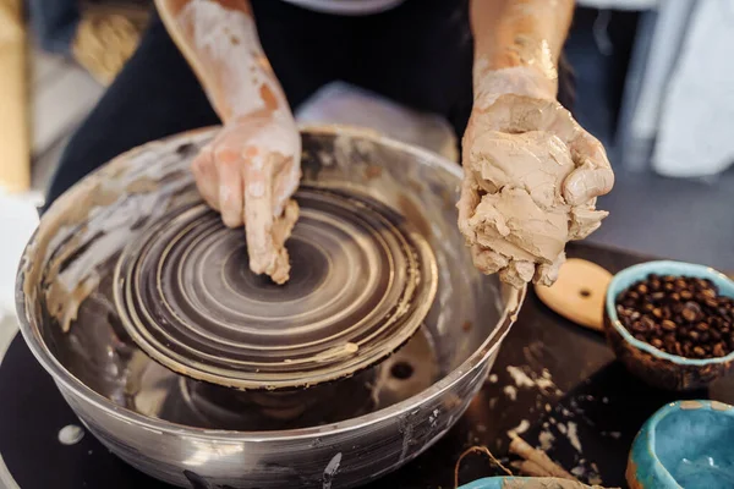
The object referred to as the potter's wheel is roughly 0.278 meters long.
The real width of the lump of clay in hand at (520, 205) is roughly 0.102 meters.
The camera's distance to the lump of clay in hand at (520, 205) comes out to 0.787 meters.
